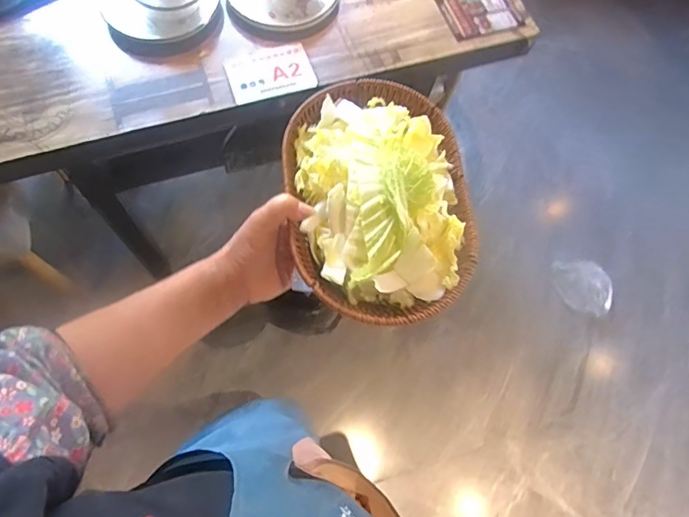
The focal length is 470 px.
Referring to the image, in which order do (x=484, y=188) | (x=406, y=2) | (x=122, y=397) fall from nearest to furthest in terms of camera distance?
(x=122, y=397), (x=406, y=2), (x=484, y=188)

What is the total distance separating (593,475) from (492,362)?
0.359m

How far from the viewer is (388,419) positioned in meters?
1.276

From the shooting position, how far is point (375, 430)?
1263 mm

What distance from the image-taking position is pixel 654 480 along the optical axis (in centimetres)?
128.2

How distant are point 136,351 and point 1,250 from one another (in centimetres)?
86.1

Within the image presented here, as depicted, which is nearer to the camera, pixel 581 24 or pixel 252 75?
pixel 252 75

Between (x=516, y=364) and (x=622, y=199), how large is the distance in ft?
2.164

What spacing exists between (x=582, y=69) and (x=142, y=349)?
1.914 meters

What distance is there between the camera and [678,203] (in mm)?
1531

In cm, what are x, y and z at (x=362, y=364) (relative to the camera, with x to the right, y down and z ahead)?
(4.2, 28.8, 130.2)

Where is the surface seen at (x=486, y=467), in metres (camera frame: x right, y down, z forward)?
(0.358, 0.533, 1.254)

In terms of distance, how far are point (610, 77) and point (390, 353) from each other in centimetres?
132.8

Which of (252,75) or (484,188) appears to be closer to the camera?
(252,75)

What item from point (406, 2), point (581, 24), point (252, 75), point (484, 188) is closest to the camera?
point (252, 75)

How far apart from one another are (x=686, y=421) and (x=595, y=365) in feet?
0.877

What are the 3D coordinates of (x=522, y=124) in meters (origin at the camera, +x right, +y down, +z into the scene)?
(0.607, -0.465, 1.693)

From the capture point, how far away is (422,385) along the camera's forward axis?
130.8 centimetres

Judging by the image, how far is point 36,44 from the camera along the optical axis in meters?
0.654

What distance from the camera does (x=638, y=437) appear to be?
131.5 cm

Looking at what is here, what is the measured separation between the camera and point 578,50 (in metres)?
1.833

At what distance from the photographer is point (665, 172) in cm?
159.7

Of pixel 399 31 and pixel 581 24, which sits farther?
pixel 581 24
